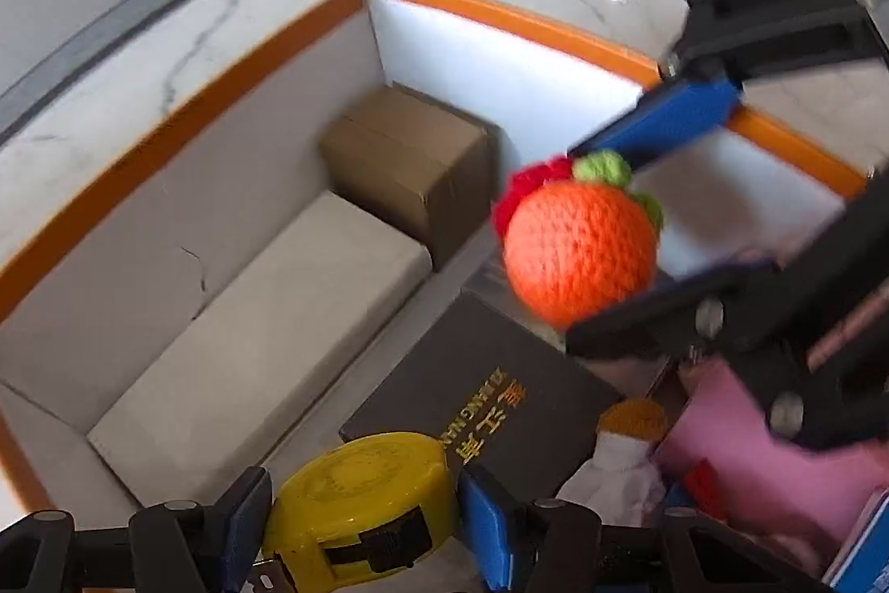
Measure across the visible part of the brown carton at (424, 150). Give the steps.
Physical size: about 5.6 cm
Endpoints: (373, 215), (454, 113)
Size in pixels = sqrt((454 - 373)^2 + (215 - 113)^2) = 130 px
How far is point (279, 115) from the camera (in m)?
0.225
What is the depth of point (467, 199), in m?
0.250
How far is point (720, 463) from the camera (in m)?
0.164
